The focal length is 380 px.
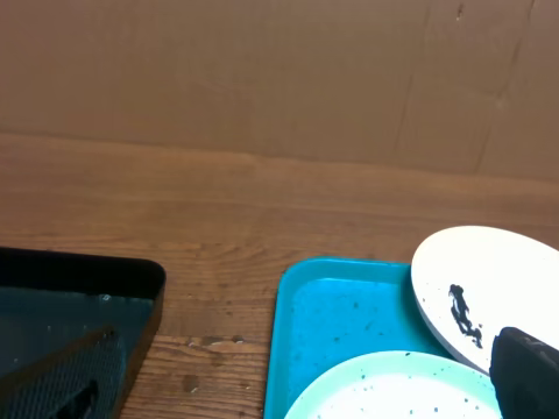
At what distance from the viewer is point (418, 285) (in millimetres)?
316

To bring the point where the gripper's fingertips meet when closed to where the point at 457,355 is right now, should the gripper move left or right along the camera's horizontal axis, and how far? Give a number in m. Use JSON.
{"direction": "right", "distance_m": 0.126}

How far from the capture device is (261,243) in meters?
0.410

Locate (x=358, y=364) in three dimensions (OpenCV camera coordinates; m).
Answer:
(0.054, 0.107, 0.255)

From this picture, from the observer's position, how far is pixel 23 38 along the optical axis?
21.78 inches

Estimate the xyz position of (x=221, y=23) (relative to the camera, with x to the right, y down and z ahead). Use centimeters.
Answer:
(-7.8, -25.5, 52.6)

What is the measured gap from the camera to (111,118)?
0.605 meters

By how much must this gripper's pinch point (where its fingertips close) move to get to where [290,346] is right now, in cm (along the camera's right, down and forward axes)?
(0.3, 7.2, 19.7)

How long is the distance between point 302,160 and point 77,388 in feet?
1.800

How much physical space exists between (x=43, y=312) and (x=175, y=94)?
0.373 meters

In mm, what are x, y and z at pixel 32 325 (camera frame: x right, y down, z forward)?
(-185, 87, 296)

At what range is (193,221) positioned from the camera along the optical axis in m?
0.438

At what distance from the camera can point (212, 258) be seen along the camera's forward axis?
0.384m

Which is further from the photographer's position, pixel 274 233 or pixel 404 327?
pixel 274 233

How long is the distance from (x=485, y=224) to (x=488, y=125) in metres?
0.199

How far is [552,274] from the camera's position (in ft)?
1.147

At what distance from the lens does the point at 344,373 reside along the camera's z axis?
0.828ft

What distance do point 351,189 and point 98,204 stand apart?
1.057ft

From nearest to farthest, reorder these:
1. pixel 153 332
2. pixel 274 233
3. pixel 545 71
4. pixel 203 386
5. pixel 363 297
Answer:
pixel 203 386, pixel 153 332, pixel 363 297, pixel 274 233, pixel 545 71

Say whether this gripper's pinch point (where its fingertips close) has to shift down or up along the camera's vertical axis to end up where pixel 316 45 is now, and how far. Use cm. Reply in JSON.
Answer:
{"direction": "up", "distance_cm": 26.6}

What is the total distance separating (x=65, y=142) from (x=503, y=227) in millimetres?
646

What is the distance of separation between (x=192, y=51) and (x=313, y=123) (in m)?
0.204

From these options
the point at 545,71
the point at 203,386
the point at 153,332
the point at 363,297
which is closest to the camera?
the point at 203,386

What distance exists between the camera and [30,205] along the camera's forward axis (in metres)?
0.448

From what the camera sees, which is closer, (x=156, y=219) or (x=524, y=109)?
(x=156, y=219)

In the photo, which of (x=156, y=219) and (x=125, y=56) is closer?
(x=156, y=219)

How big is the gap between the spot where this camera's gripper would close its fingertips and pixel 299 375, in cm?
19.5
